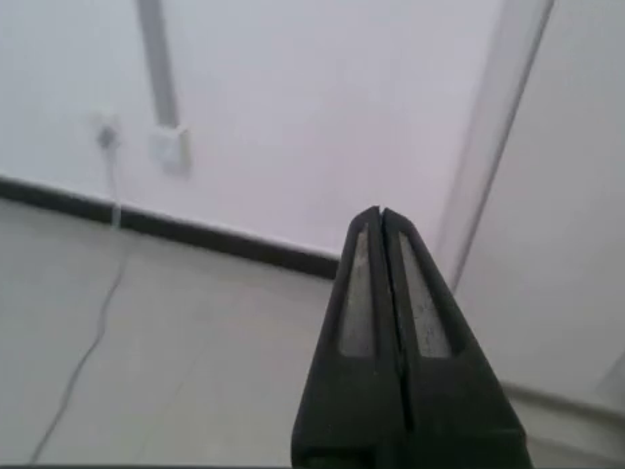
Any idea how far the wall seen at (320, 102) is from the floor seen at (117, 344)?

64.7cm.

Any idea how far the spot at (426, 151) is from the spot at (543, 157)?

35.7cm.

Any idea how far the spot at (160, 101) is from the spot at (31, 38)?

29.0cm.

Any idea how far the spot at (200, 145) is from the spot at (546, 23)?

72.5cm.

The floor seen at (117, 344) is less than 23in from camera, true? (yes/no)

No.

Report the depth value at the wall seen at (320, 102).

83.5cm.

